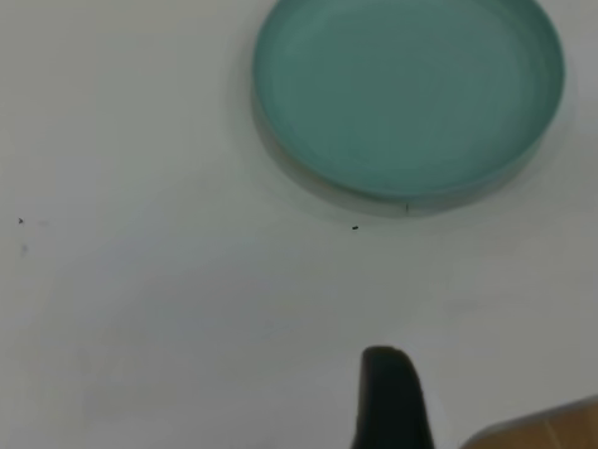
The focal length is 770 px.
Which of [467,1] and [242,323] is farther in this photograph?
[467,1]

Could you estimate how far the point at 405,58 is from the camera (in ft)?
1.747

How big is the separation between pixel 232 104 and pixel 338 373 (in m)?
0.201

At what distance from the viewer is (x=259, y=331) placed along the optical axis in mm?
452

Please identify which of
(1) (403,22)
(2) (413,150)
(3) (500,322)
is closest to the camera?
(3) (500,322)

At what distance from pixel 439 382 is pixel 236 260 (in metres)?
0.139

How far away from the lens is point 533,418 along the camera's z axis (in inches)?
16.65

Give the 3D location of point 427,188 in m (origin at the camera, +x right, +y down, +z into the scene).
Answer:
(0.079, -0.022, 0.483)

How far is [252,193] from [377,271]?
3.75 inches

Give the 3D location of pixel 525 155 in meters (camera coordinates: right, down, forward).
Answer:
(0.135, -0.041, 0.471)

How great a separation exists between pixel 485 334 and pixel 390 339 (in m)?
0.053

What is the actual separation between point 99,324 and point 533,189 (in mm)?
277

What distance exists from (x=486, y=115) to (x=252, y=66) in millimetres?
156

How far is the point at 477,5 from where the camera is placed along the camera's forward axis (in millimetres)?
552

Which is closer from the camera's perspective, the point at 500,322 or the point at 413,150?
the point at 500,322

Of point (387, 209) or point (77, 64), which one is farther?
point (77, 64)

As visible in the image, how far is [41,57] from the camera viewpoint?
0.553 meters

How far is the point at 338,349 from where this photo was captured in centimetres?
44.5

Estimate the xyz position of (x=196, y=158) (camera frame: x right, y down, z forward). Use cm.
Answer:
(-6.8, -4.4, 50.9)

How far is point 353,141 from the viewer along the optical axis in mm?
503

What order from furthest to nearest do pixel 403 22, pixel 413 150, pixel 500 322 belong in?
pixel 403 22 > pixel 413 150 > pixel 500 322

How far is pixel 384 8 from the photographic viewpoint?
0.552 m

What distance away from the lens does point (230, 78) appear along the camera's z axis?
537mm
